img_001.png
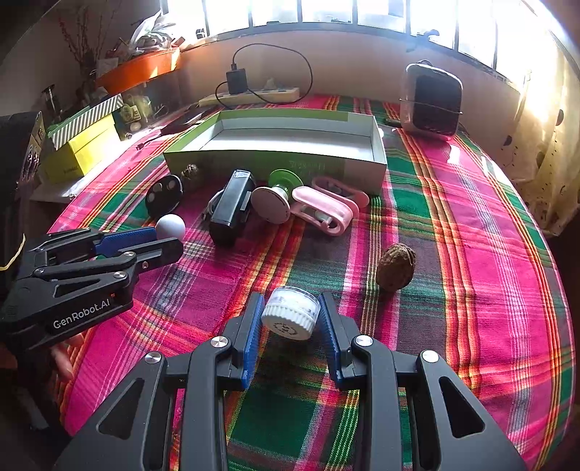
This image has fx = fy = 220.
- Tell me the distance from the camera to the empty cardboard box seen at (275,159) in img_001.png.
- Approximately 194 mm.
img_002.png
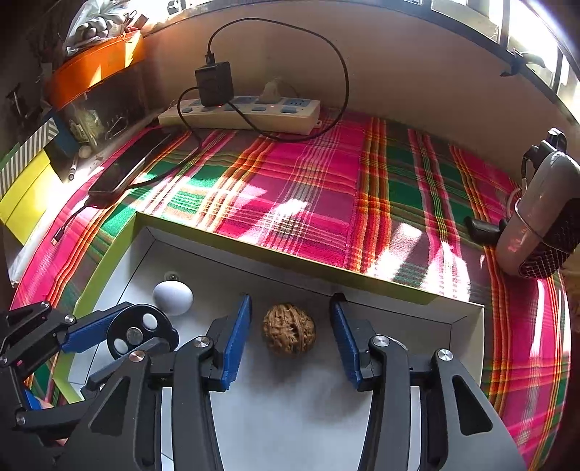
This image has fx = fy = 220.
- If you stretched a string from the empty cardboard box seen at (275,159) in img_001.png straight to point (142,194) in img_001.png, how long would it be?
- Somewhere around 172 mm.
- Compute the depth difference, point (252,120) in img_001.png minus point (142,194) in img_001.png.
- 78 mm farther.
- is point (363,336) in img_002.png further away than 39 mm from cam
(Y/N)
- Y
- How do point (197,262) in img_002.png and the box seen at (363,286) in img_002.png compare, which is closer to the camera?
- The box seen at (363,286) in img_002.png is closest.
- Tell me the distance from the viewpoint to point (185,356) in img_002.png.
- The camera is 67 mm from point (185,356) in img_002.png.
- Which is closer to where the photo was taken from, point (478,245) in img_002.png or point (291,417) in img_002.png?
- Point (291,417) in img_002.png is nearer the lens.
